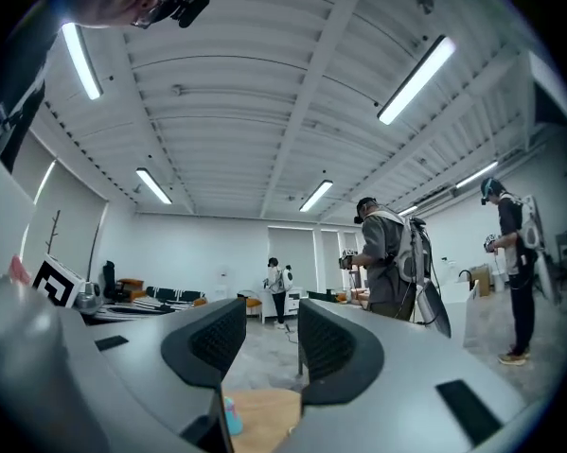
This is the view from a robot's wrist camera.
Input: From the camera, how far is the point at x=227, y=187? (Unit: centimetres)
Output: 284.5
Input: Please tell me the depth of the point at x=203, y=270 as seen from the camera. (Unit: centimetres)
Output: 317.7
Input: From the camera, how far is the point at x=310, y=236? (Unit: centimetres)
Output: 455.7
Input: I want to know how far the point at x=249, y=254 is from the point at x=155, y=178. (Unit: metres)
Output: 2.827
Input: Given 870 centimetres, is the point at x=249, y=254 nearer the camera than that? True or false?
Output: True
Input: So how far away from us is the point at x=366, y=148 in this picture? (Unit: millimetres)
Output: 1948
